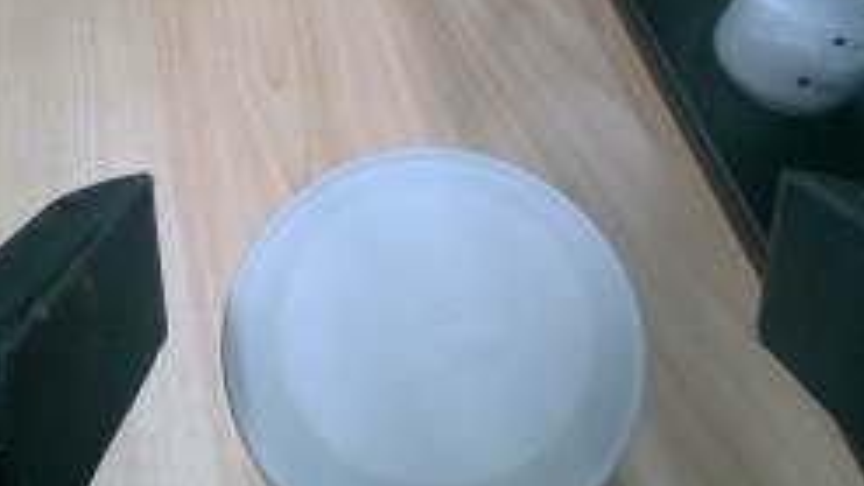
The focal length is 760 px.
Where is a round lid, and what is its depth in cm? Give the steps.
Location: (435, 330)
Endpoints: (225, 358), (641, 358)
Apparent span = 641 - 225 = 416 px
True span ≈ 5.4 cm
Distance = focal length * true span / apparent span = 760 * 5.4 / 416 = 9.9 cm
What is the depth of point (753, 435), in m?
0.226
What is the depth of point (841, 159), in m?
0.262
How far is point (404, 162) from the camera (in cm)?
11.3
